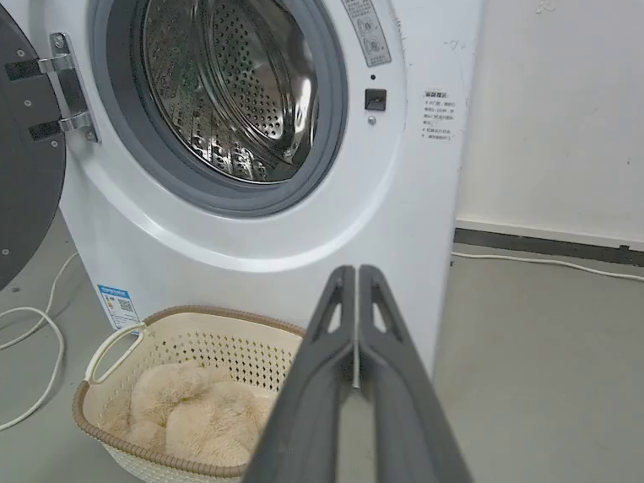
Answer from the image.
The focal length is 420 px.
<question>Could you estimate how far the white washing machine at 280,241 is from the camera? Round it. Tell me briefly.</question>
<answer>It's about 58 cm away.</answer>
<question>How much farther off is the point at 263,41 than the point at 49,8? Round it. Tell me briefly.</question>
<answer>It's 29 cm deeper.</answer>
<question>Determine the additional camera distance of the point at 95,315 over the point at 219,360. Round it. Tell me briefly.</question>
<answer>21 cm farther.</answer>
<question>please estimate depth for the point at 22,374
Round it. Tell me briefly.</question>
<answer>Approximately 78 cm.</answer>
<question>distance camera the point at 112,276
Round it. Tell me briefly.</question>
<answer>I'd say 73 cm.</answer>
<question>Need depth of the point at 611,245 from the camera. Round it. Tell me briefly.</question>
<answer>Approximately 93 cm.</answer>
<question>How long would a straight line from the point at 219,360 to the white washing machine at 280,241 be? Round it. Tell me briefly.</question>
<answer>I get 26 cm.</answer>
